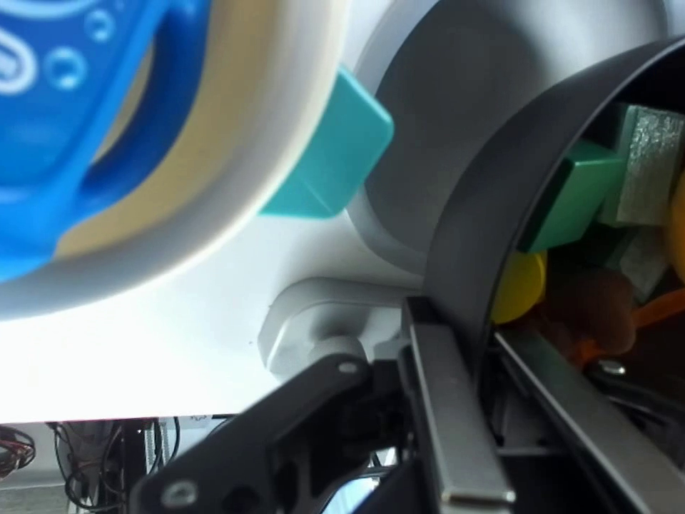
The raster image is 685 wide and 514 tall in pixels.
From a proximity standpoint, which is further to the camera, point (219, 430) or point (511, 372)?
point (511, 372)

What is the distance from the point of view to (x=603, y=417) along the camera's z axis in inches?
3.71

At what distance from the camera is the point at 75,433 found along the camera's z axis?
1628 mm

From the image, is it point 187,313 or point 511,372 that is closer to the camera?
point 511,372

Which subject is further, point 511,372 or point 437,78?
point 437,78

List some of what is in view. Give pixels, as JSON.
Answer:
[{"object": "green block", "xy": [579, 193]}, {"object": "grey block", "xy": [652, 164]}, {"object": "black bowl", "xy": [496, 164]}]

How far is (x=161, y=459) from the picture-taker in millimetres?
1511

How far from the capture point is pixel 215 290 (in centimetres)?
22.2

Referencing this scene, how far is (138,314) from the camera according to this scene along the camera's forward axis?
8.57 inches

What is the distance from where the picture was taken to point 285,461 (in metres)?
0.090

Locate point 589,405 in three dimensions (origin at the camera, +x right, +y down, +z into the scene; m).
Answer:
(0.047, 0.028, 0.098)

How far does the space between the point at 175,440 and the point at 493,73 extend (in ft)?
5.316

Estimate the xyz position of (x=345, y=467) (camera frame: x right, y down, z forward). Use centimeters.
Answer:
(0.1, 4.7, 11.7)

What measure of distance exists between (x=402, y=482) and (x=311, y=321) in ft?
0.484

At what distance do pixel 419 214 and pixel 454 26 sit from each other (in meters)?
0.075

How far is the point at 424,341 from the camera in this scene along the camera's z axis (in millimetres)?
128

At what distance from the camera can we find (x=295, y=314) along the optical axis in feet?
0.748

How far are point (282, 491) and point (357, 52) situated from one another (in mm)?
145
